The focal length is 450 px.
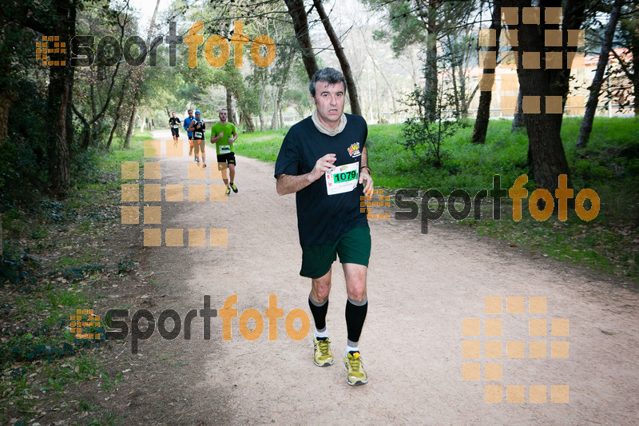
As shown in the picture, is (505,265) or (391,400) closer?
(391,400)

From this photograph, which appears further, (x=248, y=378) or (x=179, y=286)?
(x=179, y=286)

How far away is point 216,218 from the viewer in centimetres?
975

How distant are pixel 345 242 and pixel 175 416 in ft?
5.90

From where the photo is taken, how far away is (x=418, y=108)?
42.8ft

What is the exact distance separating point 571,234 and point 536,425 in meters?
5.32

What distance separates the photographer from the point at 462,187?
11219mm

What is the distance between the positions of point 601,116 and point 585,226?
69.6 feet

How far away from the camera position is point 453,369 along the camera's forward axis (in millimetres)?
3773

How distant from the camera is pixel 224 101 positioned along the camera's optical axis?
50781mm

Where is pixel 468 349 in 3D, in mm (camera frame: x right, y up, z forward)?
(1347, -1235, 4082)

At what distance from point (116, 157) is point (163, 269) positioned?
19.4 meters

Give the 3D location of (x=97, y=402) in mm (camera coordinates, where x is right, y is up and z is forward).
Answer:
(-1738, -1484, 3539)

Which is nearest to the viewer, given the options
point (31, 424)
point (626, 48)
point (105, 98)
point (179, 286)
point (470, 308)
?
point (31, 424)

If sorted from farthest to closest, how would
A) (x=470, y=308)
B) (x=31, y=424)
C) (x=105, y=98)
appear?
1. (x=105, y=98)
2. (x=470, y=308)
3. (x=31, y=424)

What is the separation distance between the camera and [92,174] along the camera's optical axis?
16281mm

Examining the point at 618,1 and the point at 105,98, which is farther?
the point at 105,98

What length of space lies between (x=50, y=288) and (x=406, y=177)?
9.70 meters

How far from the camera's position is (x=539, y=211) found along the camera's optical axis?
8.70 m

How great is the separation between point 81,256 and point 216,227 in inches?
96.7

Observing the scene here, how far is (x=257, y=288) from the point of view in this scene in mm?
5789

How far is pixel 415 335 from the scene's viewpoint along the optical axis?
4.37 m

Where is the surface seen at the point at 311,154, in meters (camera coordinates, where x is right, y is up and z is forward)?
(-0.06, 0.45, 3.46)
